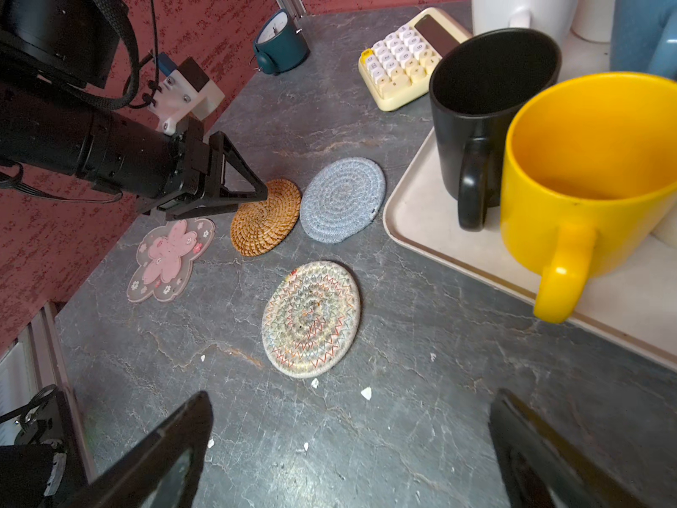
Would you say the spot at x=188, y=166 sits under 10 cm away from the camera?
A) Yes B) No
B)
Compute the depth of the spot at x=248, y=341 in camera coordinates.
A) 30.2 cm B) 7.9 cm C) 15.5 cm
A)
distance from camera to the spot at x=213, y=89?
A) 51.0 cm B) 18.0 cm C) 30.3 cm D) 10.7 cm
C)
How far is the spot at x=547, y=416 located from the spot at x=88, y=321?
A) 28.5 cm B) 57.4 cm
B)
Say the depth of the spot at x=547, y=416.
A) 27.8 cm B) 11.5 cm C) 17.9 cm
C)
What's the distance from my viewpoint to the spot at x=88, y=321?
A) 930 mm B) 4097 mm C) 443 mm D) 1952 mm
C)
